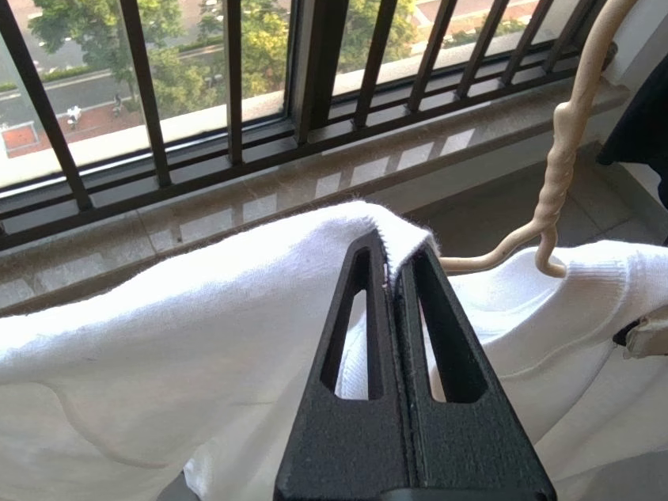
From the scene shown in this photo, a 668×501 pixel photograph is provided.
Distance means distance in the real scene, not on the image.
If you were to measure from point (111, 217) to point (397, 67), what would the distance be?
2.009 feet

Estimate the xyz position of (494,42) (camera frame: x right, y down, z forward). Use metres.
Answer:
(0.348, -0.451, 1.119)

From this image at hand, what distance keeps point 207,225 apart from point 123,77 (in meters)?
0.263

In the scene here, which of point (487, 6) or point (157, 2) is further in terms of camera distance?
point (487, 6)

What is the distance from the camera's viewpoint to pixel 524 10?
1104 millimetres

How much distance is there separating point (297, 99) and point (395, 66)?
24.7 centimetres

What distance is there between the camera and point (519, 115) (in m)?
1.164

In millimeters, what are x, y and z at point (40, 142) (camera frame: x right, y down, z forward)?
(-439, -161, 776)

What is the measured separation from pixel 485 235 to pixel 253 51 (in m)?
0.744

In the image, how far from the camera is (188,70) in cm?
81.7

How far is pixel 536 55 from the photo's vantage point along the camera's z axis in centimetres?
120.4

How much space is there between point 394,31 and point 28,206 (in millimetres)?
695

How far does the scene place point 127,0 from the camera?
60.7cm

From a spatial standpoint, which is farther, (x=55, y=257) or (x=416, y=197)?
(x=416, y=197)

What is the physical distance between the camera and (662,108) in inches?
23.56

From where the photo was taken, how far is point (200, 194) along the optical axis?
0.913 m

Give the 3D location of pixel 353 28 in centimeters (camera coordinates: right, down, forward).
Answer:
(3.4, -38.5, 89.9)

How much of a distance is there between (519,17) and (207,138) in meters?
0.724

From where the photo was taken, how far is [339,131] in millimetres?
978

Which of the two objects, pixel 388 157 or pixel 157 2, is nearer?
pixel 157 2

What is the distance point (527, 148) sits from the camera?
1253 mm
